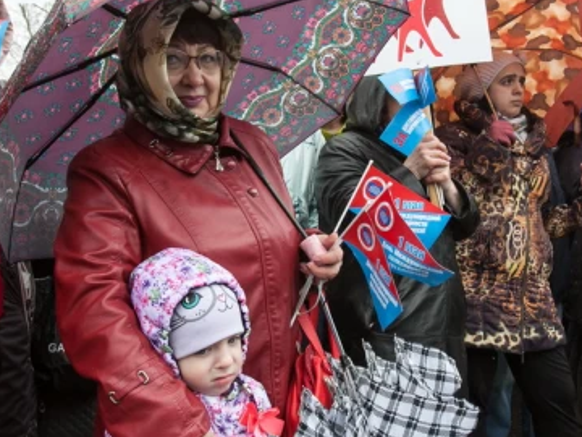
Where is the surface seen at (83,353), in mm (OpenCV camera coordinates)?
(-445, 289, 1759)

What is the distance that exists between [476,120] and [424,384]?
1.93m

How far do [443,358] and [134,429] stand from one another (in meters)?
0.88

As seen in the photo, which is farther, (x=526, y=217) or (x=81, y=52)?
(x=526, y=217)

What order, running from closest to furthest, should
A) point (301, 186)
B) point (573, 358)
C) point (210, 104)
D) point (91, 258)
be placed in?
point (91, 258), point (210, 104), point (301, 186), point (573, 358)

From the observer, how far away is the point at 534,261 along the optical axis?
360 cm

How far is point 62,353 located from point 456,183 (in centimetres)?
170

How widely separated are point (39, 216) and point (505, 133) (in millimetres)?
2200

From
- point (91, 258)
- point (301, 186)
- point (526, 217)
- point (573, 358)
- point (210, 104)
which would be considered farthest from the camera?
point (573, 358)

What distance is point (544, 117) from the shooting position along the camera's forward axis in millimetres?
4182

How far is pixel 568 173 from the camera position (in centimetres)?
494

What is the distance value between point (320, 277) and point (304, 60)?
843 millimetres

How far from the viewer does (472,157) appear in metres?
3.67

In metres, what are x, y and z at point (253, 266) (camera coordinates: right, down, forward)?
(-0.09, 0.12, 2.03)

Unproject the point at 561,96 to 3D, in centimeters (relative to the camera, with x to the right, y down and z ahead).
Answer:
(148, -67, 438)

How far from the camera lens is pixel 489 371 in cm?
365

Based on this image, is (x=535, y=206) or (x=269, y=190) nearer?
(x=269, y=190)

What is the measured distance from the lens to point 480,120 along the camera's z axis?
376 centimetres

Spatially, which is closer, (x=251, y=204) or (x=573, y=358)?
(x=251, y=204)

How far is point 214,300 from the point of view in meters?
1.84

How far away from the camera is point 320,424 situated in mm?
2004

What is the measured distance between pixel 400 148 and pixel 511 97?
106 centimetres

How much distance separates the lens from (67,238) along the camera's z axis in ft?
6.14
